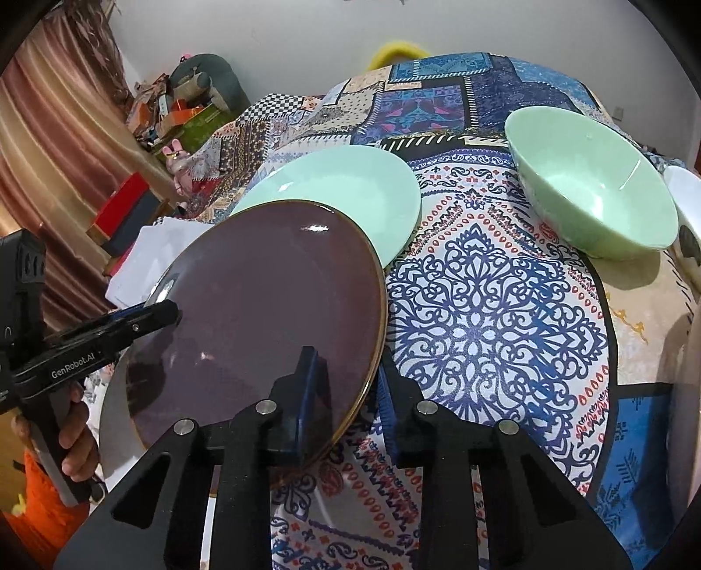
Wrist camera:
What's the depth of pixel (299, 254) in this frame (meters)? about 0.163 m
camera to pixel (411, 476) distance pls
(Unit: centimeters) about 9.8 cm
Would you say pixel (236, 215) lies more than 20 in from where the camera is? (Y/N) N
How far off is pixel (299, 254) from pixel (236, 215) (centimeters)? about 7.3 cm
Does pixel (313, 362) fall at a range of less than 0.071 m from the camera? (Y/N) N
